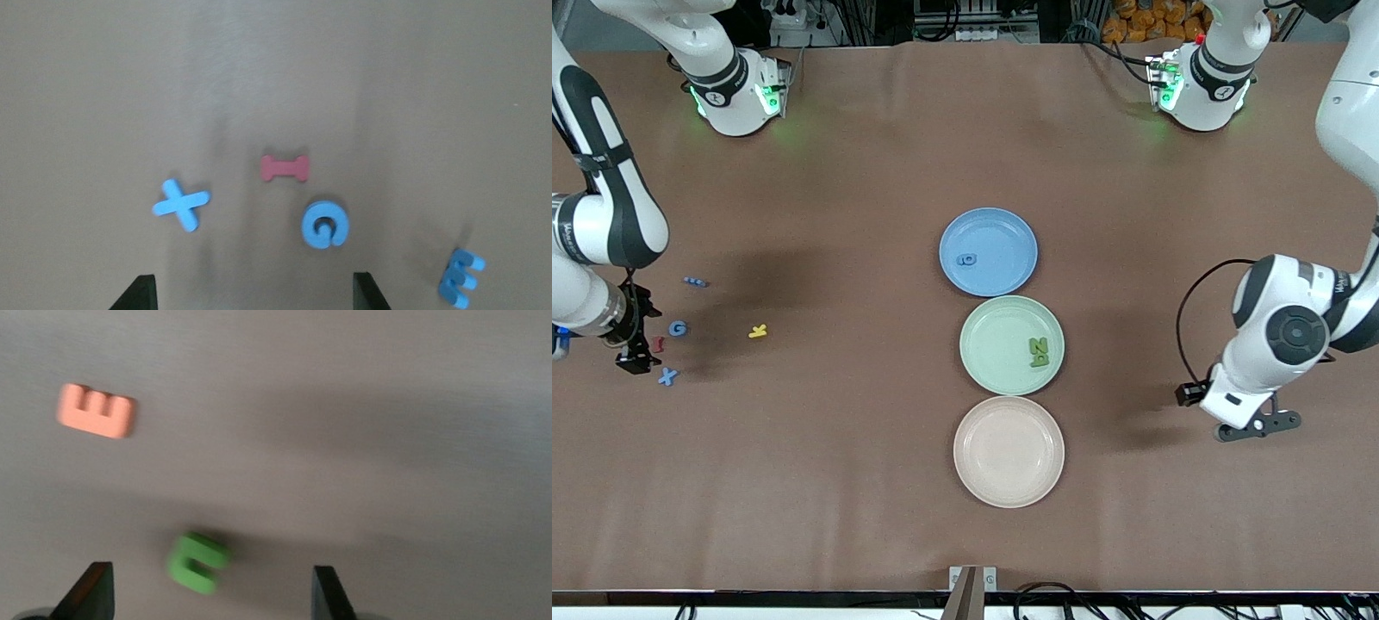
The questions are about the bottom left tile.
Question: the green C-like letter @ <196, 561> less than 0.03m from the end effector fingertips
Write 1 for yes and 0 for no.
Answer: 0

